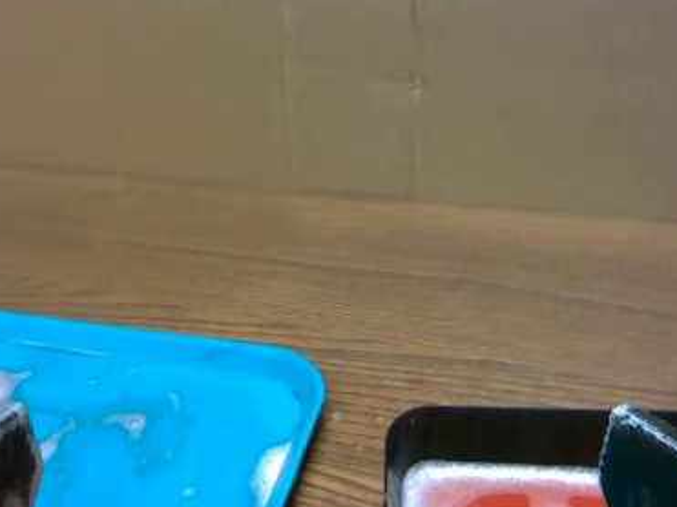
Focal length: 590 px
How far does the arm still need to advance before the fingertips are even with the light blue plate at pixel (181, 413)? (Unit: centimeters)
It's 21.3 centimeters.
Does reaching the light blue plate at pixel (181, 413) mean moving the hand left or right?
Pretty sure it's left.
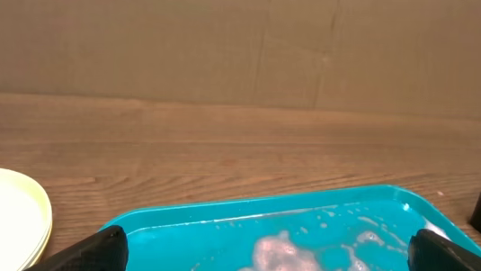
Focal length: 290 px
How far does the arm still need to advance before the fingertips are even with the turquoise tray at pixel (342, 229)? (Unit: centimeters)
It's 19.7 centimeters.
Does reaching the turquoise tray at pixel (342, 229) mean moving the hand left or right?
Pretty sure it's right.
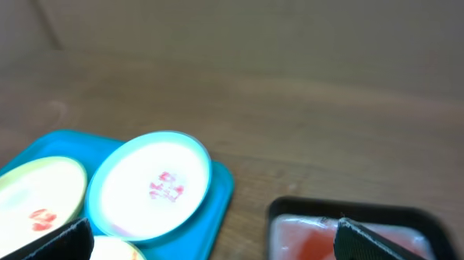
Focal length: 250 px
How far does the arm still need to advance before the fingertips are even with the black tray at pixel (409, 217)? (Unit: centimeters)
It's 15.3 centimeters.
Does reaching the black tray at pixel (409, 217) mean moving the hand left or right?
Pretty sure it's right.
